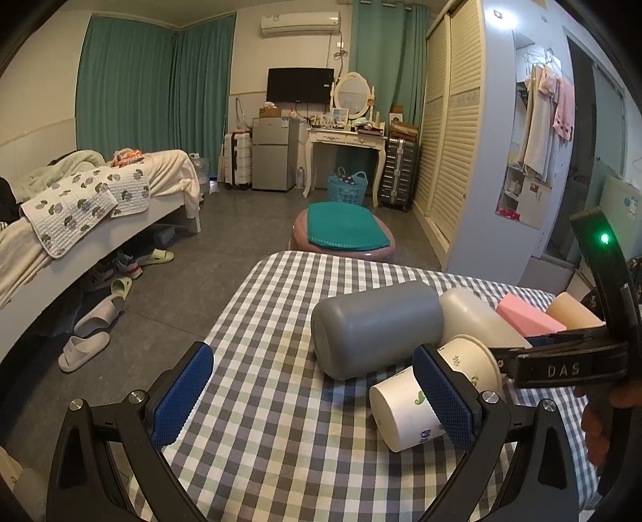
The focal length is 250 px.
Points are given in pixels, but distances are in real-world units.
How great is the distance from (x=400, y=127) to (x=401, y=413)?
2.419 meters

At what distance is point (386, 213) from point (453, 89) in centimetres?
128.6

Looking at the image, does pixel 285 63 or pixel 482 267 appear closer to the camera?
pixel 482 267

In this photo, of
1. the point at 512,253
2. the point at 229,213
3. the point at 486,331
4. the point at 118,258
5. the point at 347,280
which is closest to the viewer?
the point at 486,331

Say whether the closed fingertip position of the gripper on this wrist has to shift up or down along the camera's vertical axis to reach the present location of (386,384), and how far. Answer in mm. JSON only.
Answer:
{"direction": "down", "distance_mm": 36}

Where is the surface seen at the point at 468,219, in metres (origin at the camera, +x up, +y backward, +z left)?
(0.302, -1.115, -0.842)

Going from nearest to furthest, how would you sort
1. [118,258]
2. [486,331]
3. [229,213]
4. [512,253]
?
[486,331], [118,258], [512,253], [229,213]

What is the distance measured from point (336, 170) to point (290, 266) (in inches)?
93.77

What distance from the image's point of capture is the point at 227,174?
2497 millimetres

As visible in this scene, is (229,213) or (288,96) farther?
(288,96)

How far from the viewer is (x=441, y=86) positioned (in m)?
1.374

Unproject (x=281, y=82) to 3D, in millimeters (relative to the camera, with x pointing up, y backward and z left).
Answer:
(2096, -2084, 330)

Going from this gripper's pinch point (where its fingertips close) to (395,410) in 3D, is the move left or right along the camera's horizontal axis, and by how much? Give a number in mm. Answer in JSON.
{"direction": "right", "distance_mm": 51}

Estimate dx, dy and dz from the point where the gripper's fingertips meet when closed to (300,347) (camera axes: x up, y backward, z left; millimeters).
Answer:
(-33, -94, 10)

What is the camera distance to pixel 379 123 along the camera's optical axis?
2074 mm

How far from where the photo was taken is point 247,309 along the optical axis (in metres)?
0.266

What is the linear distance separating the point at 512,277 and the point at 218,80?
3619mm

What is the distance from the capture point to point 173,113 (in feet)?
8.063

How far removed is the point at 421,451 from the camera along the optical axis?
0.449 feet

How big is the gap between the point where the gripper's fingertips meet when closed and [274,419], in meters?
0.084

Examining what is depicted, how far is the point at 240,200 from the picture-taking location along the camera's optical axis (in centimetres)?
224.4

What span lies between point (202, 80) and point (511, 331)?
3661 millimetres

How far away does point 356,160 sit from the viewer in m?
2.313

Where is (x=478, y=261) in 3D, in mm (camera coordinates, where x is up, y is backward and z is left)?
(80, -1225, -983)

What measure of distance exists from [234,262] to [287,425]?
1227 millimetres

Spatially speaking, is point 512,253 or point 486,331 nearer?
point 486,331

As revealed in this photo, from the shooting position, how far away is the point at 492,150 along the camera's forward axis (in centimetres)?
88.2
